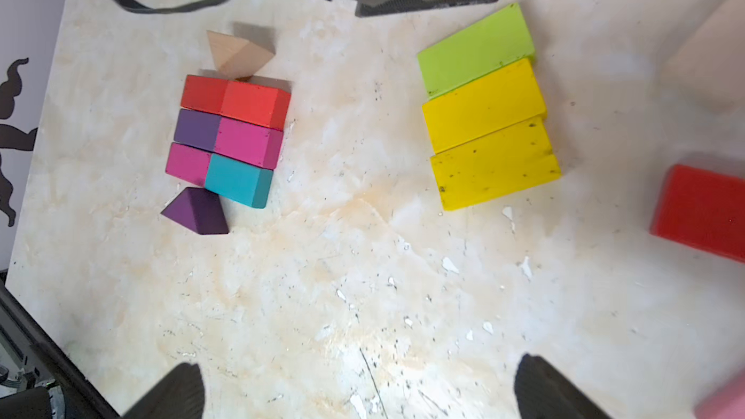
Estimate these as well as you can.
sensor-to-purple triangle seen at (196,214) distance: 28.8 centimeters.
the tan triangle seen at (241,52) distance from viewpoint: 28.2 centimeters.
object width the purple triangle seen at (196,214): 4.6 centimeters.
